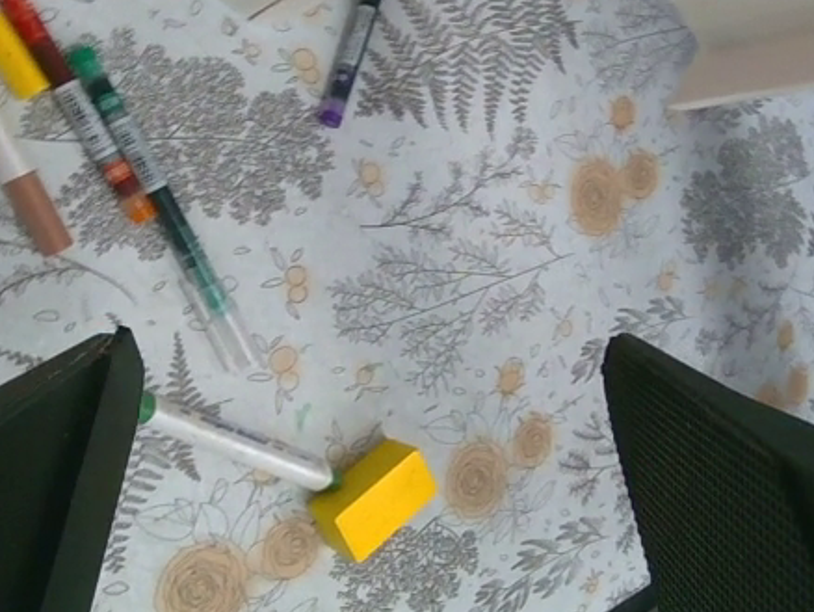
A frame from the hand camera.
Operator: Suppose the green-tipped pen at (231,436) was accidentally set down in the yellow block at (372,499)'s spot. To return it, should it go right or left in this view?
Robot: left
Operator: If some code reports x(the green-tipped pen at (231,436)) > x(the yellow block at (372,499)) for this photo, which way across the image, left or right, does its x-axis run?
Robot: left
